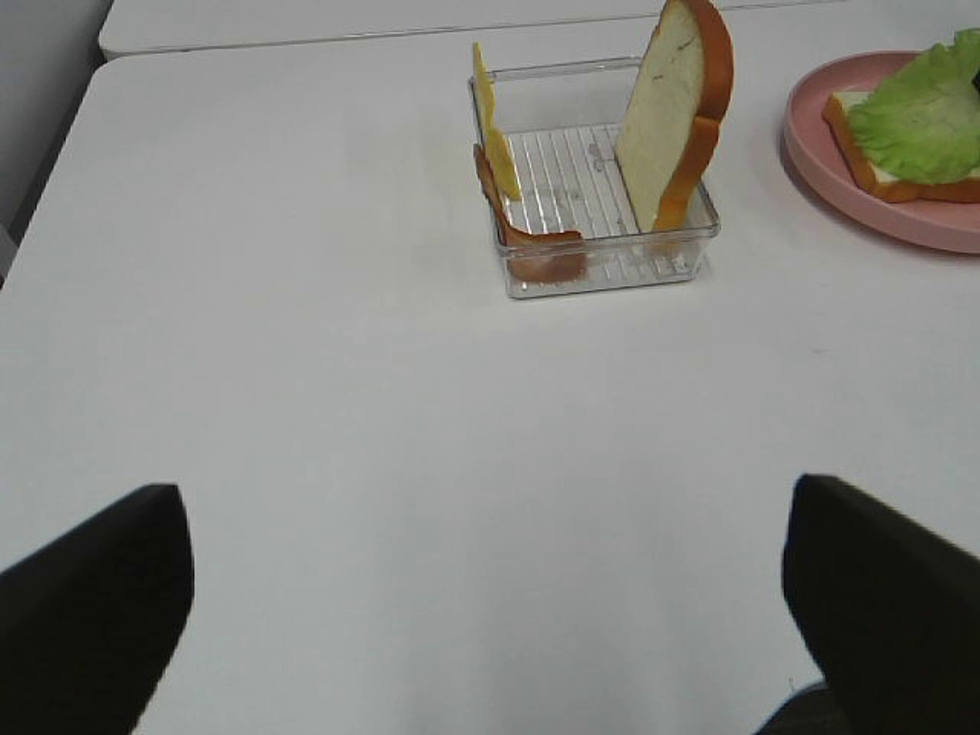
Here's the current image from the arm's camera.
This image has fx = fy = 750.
Along the gripper's pointing direction, the bread slice @ column 682, row 91 lies ahead of the fingertips by 0.36 m.
Centering the claw on the bread slice @ column 682, row 91 means moving it 0.12 m right and 0.05 m up.
